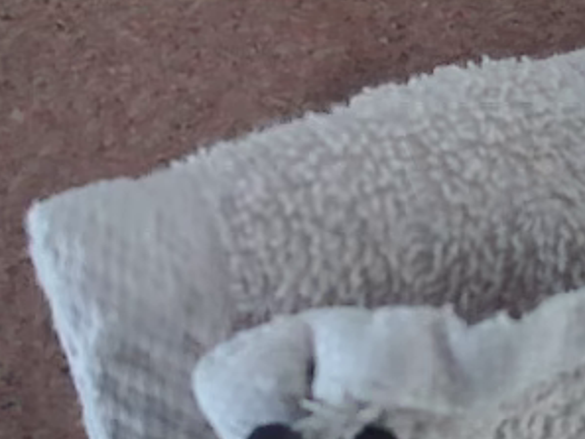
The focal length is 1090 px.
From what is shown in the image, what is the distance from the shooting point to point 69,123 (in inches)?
5.78

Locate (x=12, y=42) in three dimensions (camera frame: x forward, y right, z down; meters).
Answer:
(0.147, -0.040, -0.025)

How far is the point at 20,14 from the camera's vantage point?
0.485 ft

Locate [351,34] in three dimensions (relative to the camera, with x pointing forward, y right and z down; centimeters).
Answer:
(15.0, 0.8, -2.6)

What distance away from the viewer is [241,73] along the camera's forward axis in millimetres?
149

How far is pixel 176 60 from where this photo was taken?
14.8 cm

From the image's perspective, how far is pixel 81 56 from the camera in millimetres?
148

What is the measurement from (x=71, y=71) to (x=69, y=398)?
45 mm

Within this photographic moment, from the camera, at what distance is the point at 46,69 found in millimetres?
147

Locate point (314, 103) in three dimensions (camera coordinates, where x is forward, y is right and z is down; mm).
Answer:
(149, 3, -16)

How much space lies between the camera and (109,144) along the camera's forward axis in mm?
147

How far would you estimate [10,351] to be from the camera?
0.472ft

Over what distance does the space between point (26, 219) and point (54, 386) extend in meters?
0.023

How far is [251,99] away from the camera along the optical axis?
148mm
